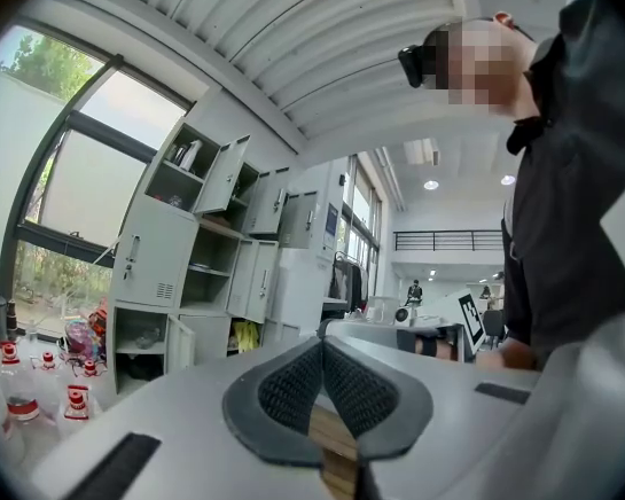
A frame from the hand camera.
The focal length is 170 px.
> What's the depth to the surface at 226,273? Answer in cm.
94.9 centimeters, roughly.
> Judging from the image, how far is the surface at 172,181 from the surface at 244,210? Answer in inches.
The distance is about 18.0 inches.
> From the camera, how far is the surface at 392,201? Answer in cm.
The depth is 636.6 centimeters.
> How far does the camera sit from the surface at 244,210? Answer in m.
I'd estimate 1.043 meters.
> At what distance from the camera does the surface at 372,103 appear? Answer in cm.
136.8 centimeters.
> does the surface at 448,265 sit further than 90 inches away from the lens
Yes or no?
yes
